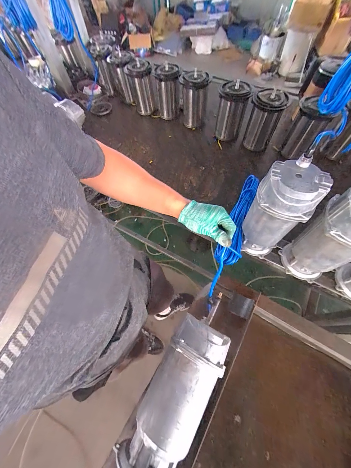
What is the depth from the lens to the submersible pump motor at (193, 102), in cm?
91.4
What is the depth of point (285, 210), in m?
0.46
